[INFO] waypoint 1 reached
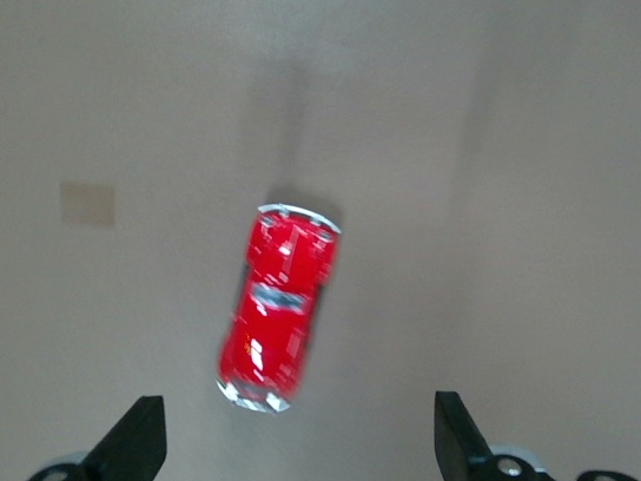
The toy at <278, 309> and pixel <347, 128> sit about 10cm from each other.
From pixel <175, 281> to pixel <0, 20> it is 16cm.
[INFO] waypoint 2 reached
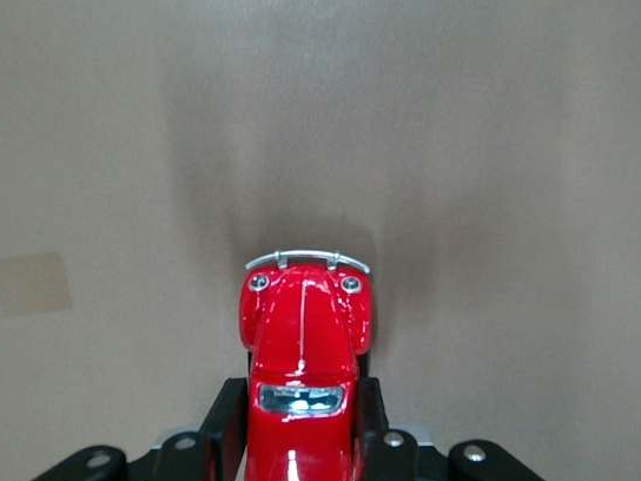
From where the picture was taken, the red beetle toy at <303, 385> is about 13cm away.
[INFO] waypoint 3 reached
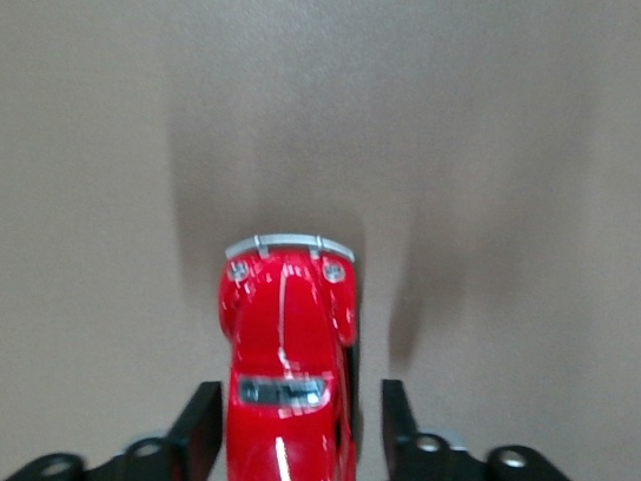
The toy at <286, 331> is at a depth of 13cm.
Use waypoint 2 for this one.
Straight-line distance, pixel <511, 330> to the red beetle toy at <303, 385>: 8cm.
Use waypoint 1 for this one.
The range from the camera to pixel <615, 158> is 24cm.
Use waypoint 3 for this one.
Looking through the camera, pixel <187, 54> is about 15cm away.
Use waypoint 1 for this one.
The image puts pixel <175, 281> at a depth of 26cm.
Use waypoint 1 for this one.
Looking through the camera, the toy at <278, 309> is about 23cm away.
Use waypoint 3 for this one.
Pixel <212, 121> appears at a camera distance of 15cm.
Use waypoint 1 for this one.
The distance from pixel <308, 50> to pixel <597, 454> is 29cm.
